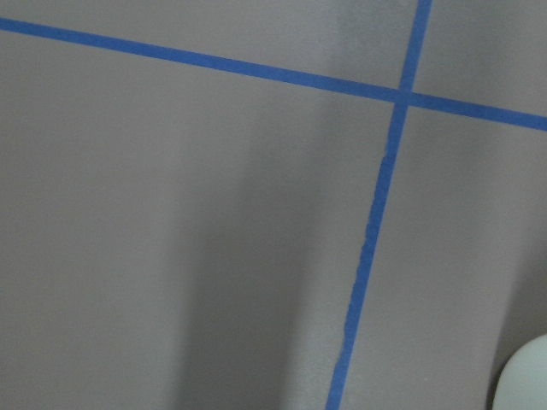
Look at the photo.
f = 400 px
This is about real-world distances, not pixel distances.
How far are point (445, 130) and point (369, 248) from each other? ~10.3 cm
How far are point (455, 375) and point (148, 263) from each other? ~24.7 cm
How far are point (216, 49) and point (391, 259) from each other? ~21.0 cm
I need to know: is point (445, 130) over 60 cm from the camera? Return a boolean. false
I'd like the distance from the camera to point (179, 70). ~31.3 cm
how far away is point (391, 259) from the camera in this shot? ~29.4 cm
